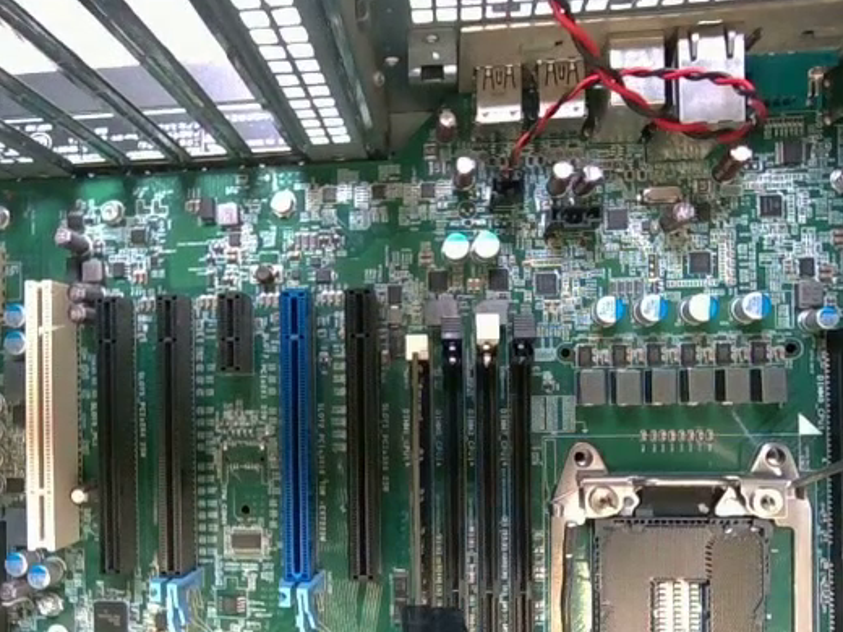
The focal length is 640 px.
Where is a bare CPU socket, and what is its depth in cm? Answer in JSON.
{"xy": [681, 595], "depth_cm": 19.3}
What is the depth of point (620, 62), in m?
0.168
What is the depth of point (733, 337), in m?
0.193
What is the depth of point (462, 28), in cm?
16.6
